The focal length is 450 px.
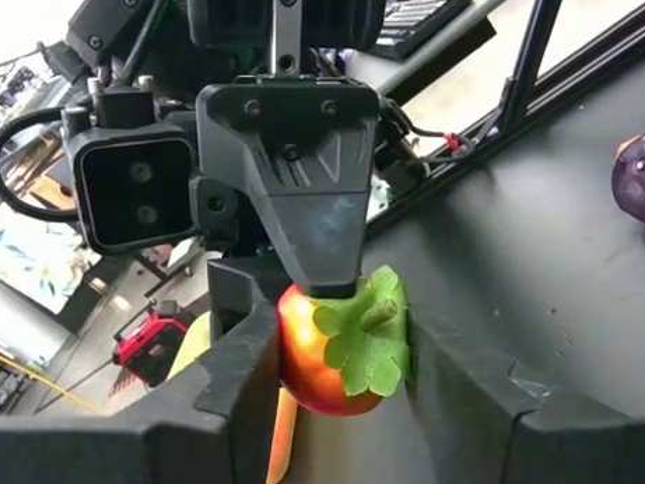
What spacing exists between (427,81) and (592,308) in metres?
0.61

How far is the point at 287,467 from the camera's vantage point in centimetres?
41.2

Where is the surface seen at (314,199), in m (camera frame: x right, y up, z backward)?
(-0.003, 0.012, -0.123)

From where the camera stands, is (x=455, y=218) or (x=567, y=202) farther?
(x=455, y=218)

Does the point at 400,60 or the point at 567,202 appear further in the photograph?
the point at 400,60

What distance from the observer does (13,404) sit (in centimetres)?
498.0

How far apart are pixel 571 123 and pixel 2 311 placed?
6.29m

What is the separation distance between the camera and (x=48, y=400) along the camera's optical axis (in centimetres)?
438.2

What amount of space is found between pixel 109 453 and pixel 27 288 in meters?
6.34

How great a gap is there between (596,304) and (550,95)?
0.30m

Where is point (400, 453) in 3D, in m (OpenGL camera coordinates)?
(0.059, -0.160, -0.344)

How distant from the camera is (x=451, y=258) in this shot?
46.2 centimetres

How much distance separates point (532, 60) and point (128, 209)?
18.95 inches

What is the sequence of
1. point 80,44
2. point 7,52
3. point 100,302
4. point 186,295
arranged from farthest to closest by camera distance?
point 100,302, point 7,52, point 186,295, point 80,44

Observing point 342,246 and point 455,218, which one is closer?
point 342,246

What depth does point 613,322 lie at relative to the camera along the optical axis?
0.30m

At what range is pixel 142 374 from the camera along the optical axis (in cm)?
283.3

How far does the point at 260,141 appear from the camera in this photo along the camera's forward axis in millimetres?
140

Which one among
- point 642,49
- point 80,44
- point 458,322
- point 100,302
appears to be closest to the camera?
point 80,44

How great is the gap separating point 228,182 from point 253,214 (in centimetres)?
3.4

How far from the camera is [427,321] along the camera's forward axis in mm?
95

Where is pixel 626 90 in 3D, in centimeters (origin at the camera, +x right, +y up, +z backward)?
(29.9, 15.0, -45.9)

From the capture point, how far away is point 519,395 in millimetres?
64
